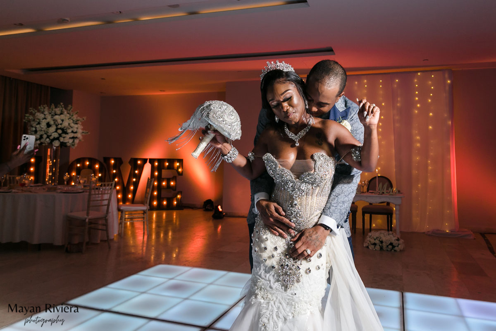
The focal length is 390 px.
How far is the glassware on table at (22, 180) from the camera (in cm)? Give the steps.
Endpoints: (25, 173), (25, 186)
Real span ≈ 20.8 cm
Span in the image = 186 − 173 = 13 px
Distance from the camera = focal length × real span / span in the image = 390 × 20.8 / 13 = 624.0 cm
